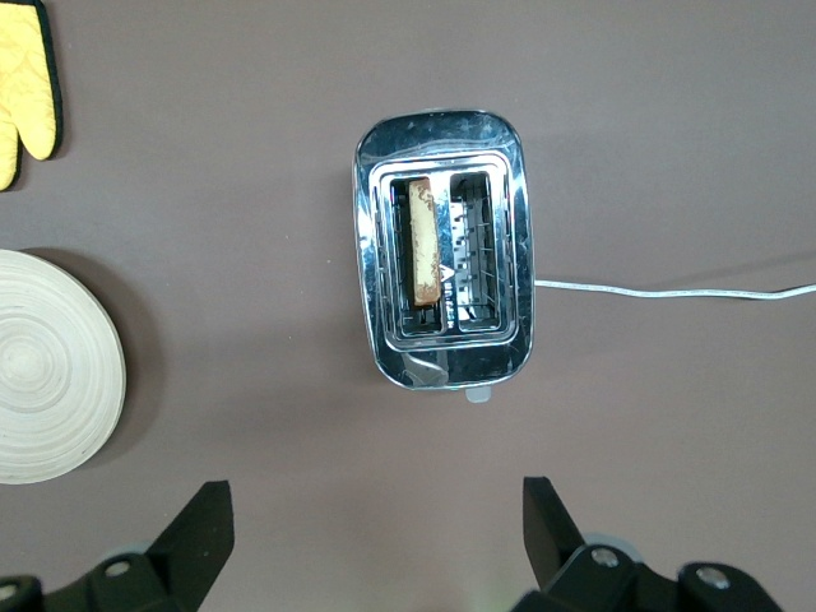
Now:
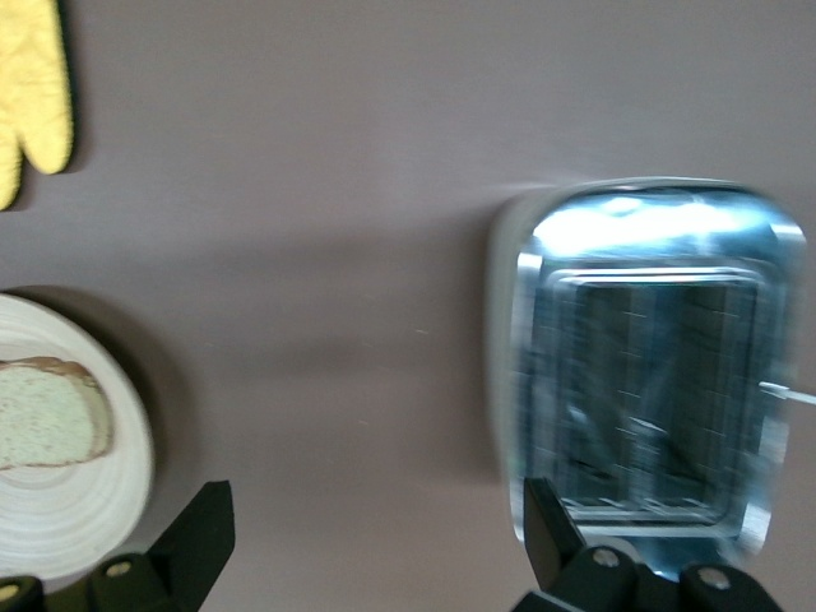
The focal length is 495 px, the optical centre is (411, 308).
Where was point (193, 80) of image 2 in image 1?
[147, 86]
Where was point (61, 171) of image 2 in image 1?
[49, 157]
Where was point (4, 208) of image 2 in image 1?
[5, 188]
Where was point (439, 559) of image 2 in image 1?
[358, 446]
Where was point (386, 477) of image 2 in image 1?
[311, 380]
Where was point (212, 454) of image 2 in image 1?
[174, 373]
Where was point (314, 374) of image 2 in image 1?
[249, 300]
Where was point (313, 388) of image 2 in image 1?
[249, 312]
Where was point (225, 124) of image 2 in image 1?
[172, 116]
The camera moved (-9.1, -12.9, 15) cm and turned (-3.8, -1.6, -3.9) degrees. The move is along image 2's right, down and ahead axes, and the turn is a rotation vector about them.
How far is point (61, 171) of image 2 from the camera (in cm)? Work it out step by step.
In image 1: (49, 157)
Lens distortion: small
Corrected for the turn = (49, 157) rotated by (3.8, 1.6, 3.9) degrees = (74, 100)
Parallax in y = 100 - 171 = -71 px
Pixels from centre = 100 - 308 = -208 px
Depth = (focal length * move down - pixels from centre * move ahead) / parallax = (495 * (-12.9) - (-208) * 15) / (-71) = (-6385.5 - (-3120)) / (-71) = -3265.5 / (-71) = 46.0 cm
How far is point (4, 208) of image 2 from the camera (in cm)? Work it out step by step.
In image 1: (5, 188)
Lens distortion: small
Corrected for the turn = (5, 188) rotated by (3.8, 1.6, 3.9) degrees = (30, 129)
Parallax in y = 129 - 208 = -79 px
Pixels from centre = 129 - 308 = -179 px
Depth = (focal length * move down - pixels from centre * move ahead) / parallax = (495 * (-12.9) - (-179) * 15) / (-79) = (-6385.5 - (-2685)) / (-79) = -3700.5 / (-79) = 46.8 cm
